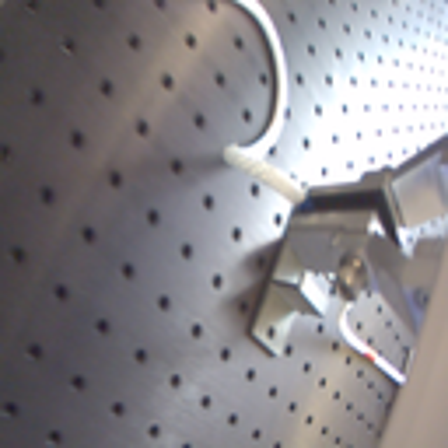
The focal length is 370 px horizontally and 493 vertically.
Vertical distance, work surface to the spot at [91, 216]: 0 millimetres
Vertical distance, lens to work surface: 171 millimetres
